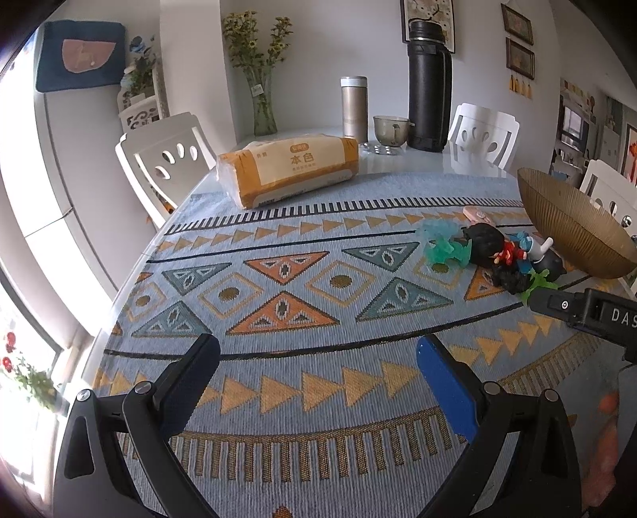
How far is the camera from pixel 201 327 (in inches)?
7.03

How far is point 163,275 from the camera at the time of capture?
22.9cm

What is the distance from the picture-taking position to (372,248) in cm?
24.4

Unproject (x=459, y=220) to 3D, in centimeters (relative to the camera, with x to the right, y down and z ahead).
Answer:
(19.0, -6.0, 28.0)

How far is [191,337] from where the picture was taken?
6.71 inches

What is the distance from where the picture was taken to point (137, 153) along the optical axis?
42.3 centimetres

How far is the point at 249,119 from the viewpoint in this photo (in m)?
0.80

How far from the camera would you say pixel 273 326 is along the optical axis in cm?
17.8

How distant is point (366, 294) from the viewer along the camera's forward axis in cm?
19.7

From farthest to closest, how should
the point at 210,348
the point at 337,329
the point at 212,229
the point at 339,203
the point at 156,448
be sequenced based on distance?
1. the point at 339,203
2. the point at 212,229
3. the point at 337,329
4. the point at 210,348
5. the point at 156,448

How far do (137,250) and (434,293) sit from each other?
45.00 inches

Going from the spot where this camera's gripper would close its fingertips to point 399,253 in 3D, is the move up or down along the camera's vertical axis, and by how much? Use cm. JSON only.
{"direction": "up", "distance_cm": 4.7}

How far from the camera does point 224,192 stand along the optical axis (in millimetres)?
383

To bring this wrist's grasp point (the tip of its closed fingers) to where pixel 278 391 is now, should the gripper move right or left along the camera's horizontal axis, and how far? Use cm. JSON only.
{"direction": "left", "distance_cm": 2.3}

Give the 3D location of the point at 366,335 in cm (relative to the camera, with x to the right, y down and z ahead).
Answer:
(3.6, 4.9, 16.7)

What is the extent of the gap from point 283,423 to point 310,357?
0.05 meters

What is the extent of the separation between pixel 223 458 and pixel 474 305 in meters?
0.22

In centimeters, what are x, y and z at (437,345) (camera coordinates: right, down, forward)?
(5.4, 3.5, 9.5)

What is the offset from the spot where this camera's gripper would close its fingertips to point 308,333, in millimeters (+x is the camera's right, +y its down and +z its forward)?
(-5, 14, 41)

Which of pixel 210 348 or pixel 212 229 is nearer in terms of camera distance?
pixel 210 348

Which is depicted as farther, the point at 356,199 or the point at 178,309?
the point at 356,199

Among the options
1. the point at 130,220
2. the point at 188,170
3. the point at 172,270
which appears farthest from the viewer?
the point at 130,220

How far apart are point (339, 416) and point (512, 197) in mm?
481

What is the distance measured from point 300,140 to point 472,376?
1.098ft

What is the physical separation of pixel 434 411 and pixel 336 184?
0.34 metres

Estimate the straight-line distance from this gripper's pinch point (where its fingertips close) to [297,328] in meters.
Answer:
0.05

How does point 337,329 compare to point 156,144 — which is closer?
point 337,329
